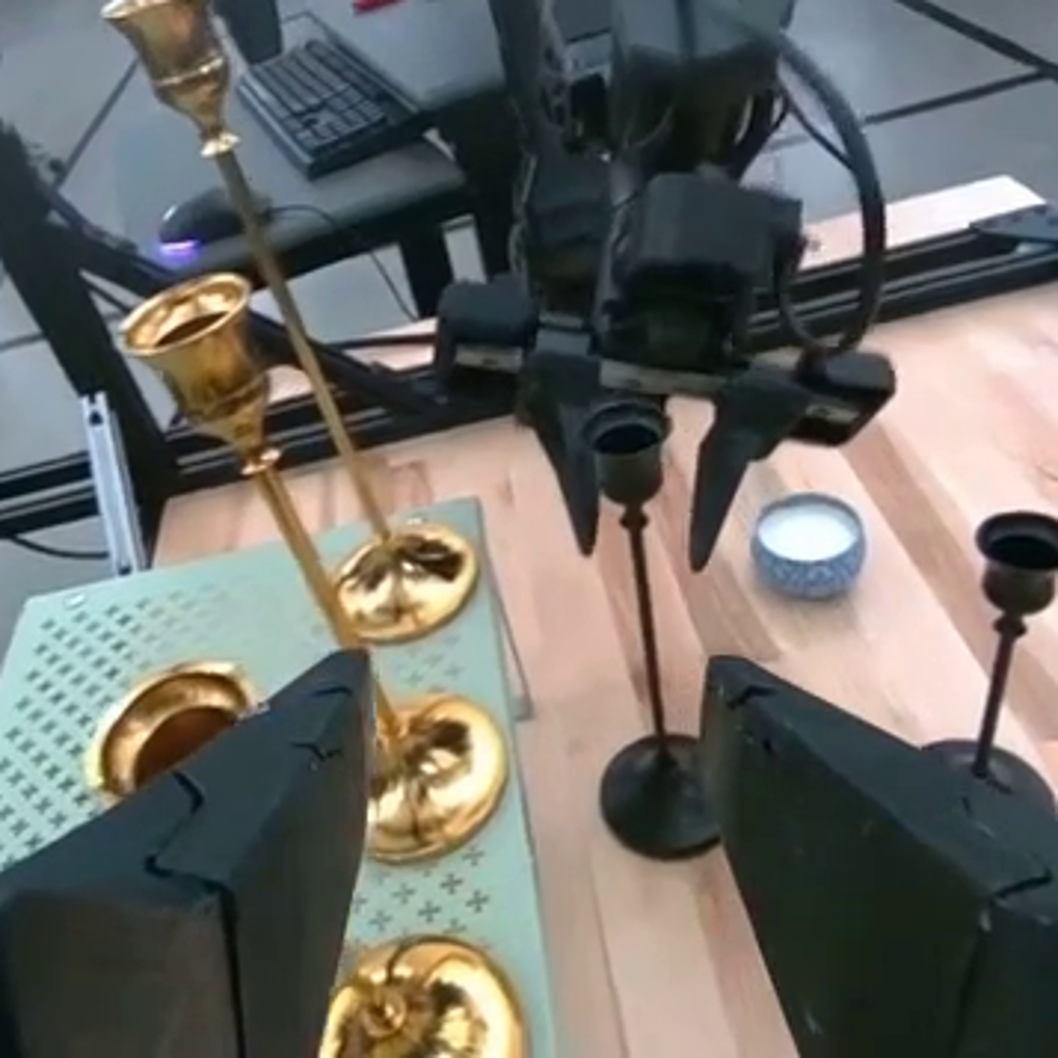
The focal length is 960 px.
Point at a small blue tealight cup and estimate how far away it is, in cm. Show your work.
Position in the image: (807, 537)
Edges: (751, 546), (863, 546)
Size in the image = 863 − 751 = 112 px
Real size ≈ 6.0 cm
Distance = focal length × real size ÷ size in the image = 960 × 6.0 ÷ 112 = 51.4 cm
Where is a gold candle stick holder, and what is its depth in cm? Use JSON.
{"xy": [425, 1003], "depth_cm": 26.7}
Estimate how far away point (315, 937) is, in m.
0.081
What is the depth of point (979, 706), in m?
0.474
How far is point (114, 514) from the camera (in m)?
0.708
